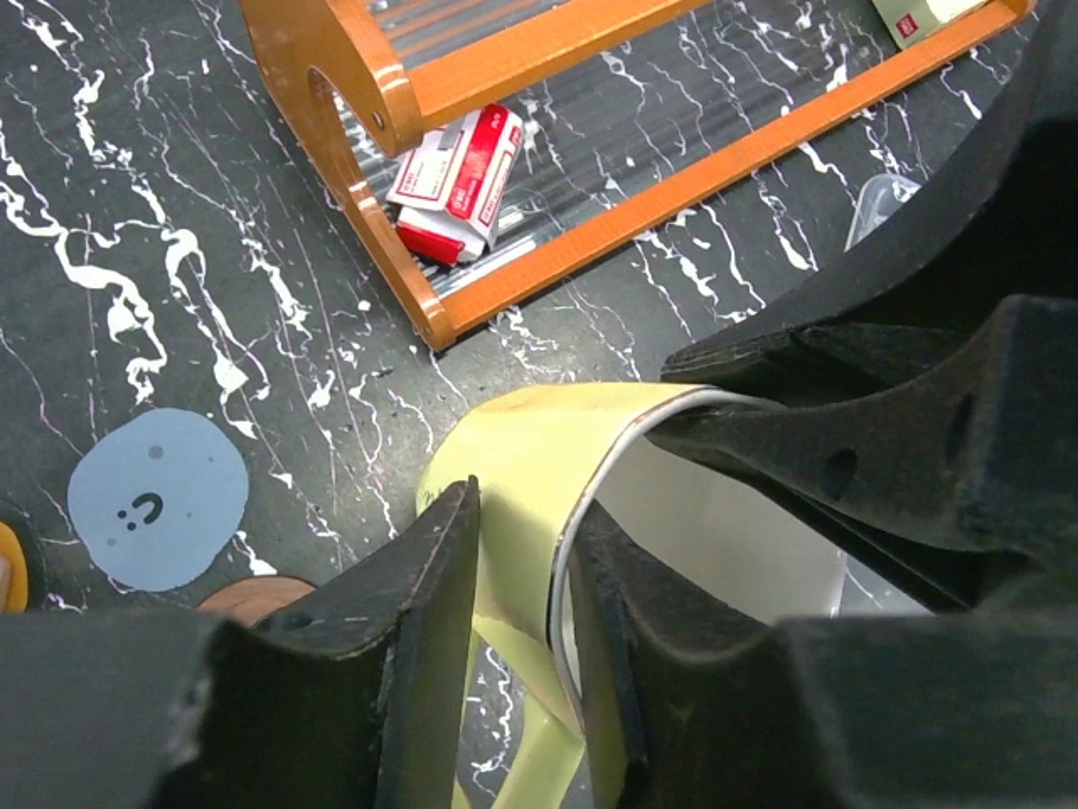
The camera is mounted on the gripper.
Operator: To bring the blue-grey coaster @ column 159, row 492 to the middle of the view, should the image content be dragged right or left?
Robot: right
Operator: If someone blew on the orange-brown coaster @ column 248, row 599 from the side facing away from the middle of the photo, which way would it drift in the image, left or right?
Robot: right
Operator: Would the NumPy slice img[:, :img.shape[1] // 2] include the blue-grey coaster @ column 159, row 492?
Robot: yes
Operator: Panning which way, right or left, would be sensible if you want the orange-brown coaster @ column 248, row 599 centred in the shot?
Robot: left
